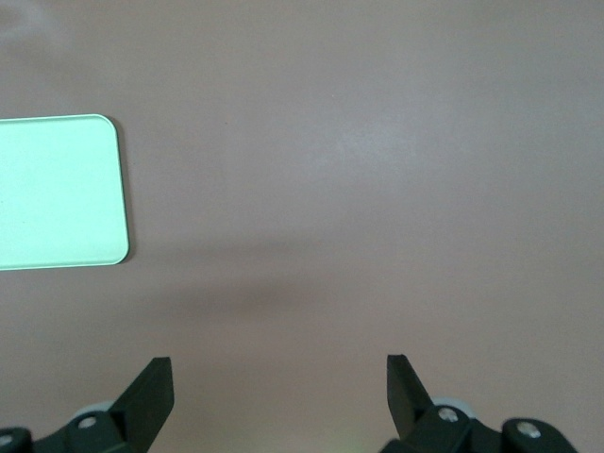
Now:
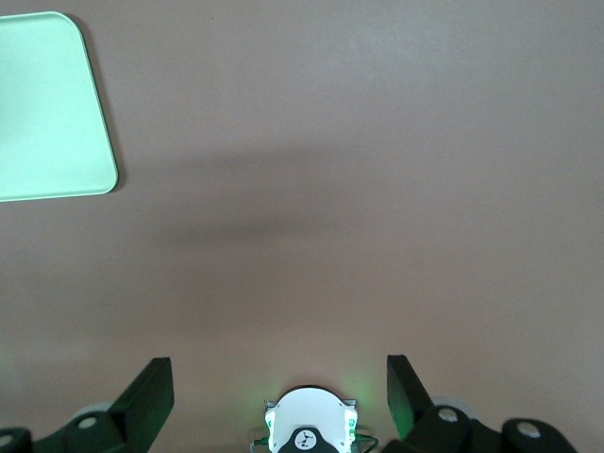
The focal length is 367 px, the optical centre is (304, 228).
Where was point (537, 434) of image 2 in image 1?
on the gripper
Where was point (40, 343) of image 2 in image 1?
[19, 418]
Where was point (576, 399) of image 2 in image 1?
out of view
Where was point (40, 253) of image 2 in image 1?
[41, 321]
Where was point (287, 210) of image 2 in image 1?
[280, 284]
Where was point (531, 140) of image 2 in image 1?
[490, 226]
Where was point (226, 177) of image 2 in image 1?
[228, 253]
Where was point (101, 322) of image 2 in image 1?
[89, 394]
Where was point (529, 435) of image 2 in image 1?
on the gripper
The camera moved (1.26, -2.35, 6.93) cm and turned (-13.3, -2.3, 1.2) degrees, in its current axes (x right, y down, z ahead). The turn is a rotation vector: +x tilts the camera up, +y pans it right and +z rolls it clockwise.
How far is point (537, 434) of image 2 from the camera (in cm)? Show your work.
Match in image 1: it moves with the camera, so can't triangulate
Estimated depth ≈ 9.2 cm
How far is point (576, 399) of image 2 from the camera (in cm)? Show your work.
Match in image 1: out of view, so can't triangulate
Estimated depth ≈ 70.7 cm
